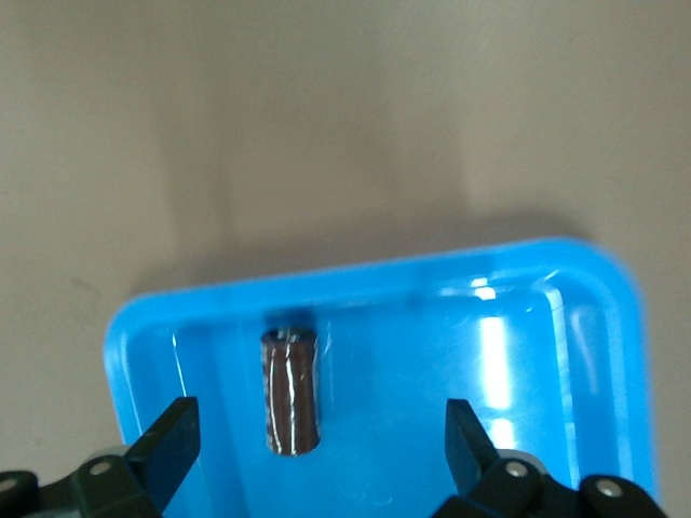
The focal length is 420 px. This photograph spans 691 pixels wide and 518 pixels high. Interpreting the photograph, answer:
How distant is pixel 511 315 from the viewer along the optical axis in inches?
8.18

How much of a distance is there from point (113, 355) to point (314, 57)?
187 millimetres

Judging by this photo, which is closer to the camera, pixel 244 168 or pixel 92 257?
pixel 244 168

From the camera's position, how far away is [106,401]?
10.40 inches

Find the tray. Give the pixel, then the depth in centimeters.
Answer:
[540, 356], 20.9 centimeters

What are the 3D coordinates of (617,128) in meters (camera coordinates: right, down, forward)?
(0.123, -0.062, 0.191)

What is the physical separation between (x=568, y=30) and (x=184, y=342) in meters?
0.25

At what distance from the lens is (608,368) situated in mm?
183

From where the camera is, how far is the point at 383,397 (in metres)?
0.23

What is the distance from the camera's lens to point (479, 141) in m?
0.20

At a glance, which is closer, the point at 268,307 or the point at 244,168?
the point at 268,307

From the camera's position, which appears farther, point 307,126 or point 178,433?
point 307,126

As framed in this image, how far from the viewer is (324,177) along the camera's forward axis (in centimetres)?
21.8

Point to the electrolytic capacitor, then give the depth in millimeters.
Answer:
(289, 391), 208 millimeters

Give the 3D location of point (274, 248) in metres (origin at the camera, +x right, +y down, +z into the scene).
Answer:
(-0.040, -0.008, 0.229)

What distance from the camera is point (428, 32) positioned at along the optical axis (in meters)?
0.20

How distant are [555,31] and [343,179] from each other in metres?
0.12

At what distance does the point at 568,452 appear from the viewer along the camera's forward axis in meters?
0.21

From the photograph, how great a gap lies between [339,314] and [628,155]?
15.8 centimetres
